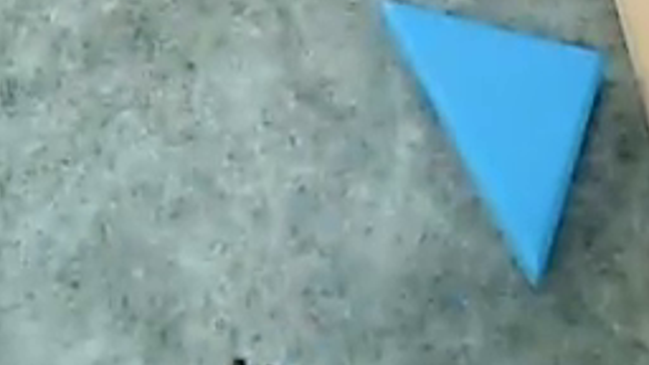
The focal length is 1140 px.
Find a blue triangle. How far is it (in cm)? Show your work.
Location: (513, 97)
Endpoints: (457, 144), (600, 66)
Span in pixels = sqrt((600 - 457)^2 + (144 - 66)^2) = 163 px
Real span ≈ 2.4 cm
Depth = focal length * real span / span in pixels = 1140 * 2.4 / 163 = 16.8 cm
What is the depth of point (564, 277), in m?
0.170
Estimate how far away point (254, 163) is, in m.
0.184
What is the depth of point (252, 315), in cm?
17.8
